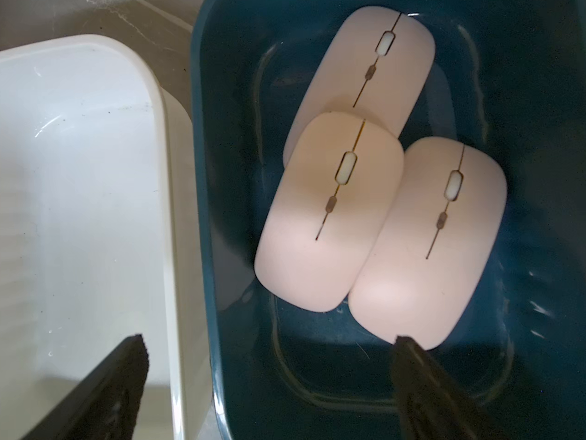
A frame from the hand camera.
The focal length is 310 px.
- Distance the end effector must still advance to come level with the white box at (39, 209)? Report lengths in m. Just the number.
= 0.138
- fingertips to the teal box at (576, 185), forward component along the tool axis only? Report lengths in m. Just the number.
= 0.051
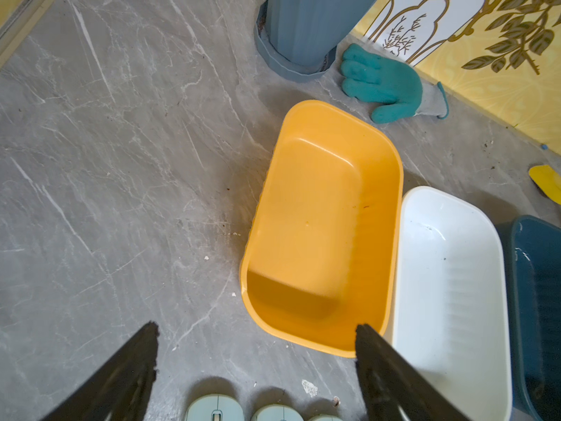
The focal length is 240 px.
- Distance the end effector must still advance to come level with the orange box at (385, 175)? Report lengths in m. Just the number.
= 0.226
